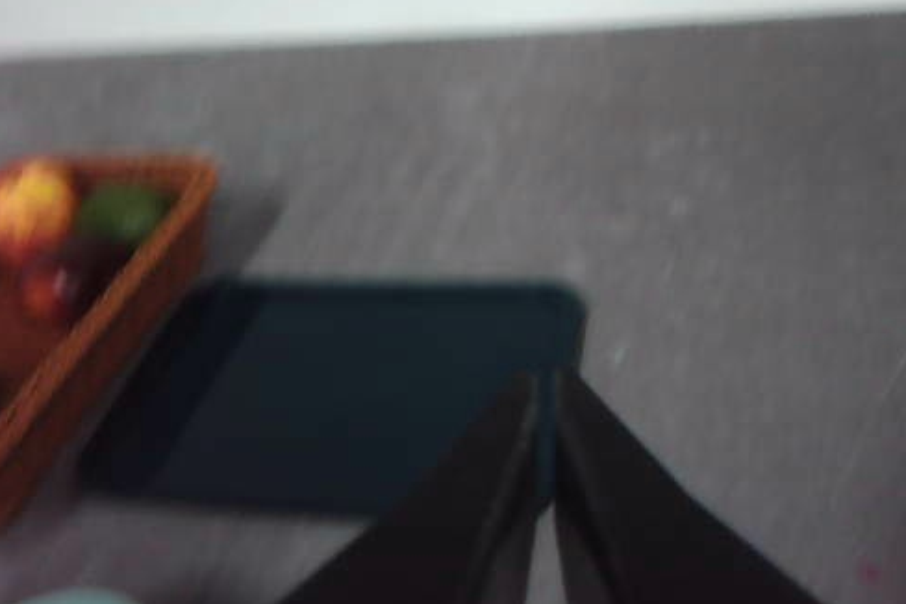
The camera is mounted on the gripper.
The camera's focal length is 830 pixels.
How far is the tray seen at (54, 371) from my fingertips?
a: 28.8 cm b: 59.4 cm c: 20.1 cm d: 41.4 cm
d
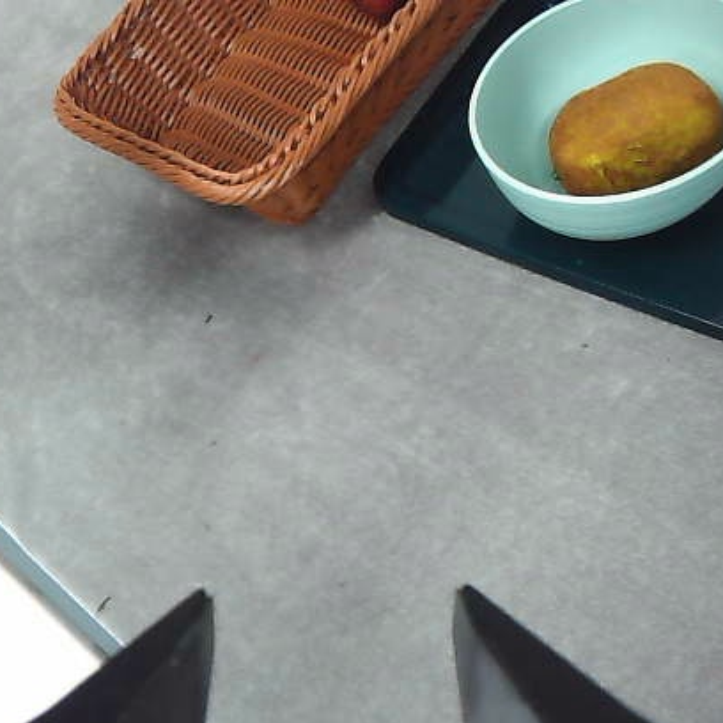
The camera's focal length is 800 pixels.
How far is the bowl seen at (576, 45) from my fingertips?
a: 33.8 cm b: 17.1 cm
a
